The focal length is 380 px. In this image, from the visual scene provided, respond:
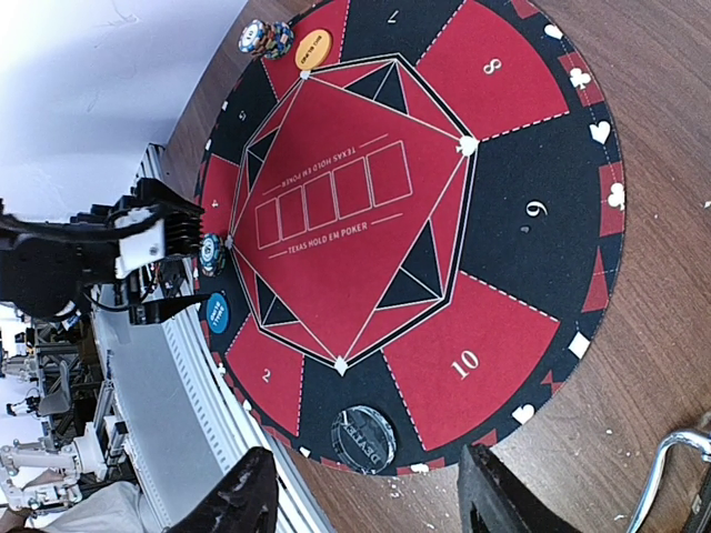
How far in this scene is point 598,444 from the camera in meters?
0.188

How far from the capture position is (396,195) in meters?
0.285

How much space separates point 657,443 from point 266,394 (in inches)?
13.79

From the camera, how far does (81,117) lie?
50.1cm

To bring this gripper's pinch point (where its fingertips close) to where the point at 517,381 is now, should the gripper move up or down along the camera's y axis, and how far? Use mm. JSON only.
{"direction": "down", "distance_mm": 22}

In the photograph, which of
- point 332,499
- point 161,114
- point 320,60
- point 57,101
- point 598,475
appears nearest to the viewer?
point 598,475

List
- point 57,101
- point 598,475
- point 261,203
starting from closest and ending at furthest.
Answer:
point 598,475
point 261,203
point 57,101

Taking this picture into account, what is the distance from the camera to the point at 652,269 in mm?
177

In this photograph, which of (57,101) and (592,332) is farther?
(57,101)

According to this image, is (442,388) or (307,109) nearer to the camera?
(442,388)

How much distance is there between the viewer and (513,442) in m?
0.223

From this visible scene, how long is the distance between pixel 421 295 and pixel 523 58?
189 mm

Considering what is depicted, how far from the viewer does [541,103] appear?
8.56 inches

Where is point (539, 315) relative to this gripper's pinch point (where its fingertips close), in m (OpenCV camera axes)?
(0.110, -0.022, 0.126)

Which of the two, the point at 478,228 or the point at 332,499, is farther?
the point at 332,499

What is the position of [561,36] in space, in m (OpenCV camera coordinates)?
(0.140, -0.159, 0.205)

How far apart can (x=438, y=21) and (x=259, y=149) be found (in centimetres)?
23.0

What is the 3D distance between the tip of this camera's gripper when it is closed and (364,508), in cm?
26.2

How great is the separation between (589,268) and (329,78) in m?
0.282

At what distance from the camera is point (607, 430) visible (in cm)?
18.6

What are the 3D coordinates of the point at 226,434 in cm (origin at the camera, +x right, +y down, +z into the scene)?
(-16.9, 21.5, 41.9)

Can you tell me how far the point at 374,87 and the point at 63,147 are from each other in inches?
23.80

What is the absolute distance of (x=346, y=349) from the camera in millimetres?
310

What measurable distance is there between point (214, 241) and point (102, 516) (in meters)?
1.189

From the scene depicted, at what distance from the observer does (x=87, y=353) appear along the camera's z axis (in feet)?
8.611

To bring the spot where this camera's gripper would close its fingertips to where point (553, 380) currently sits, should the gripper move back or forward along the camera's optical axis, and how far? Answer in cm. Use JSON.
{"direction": "forward", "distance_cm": 11.7}

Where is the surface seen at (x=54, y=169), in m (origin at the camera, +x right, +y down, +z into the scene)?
(-0.588, -0.180, 0.546)
